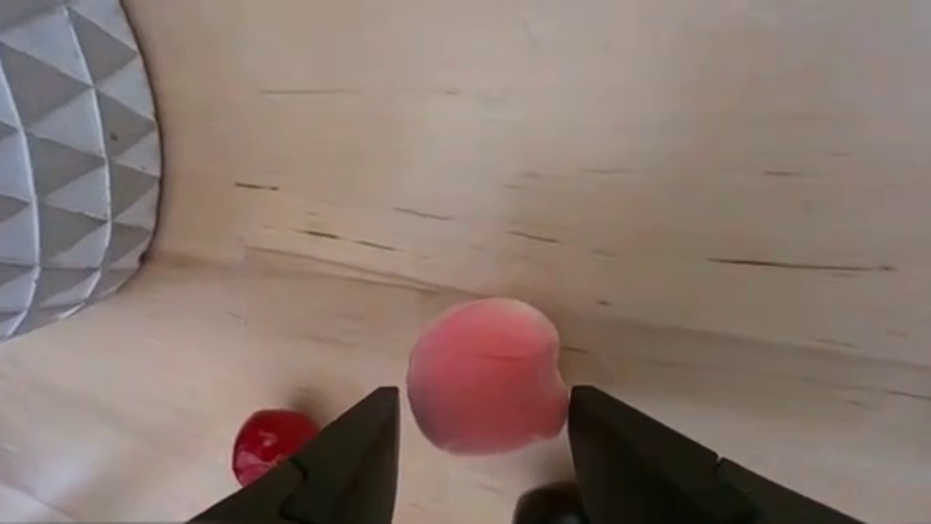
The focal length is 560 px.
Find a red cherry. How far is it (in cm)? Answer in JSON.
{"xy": [279, 430], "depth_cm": 14.9}
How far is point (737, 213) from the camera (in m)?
0.096
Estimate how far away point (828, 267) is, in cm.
9.3
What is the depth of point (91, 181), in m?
0.132
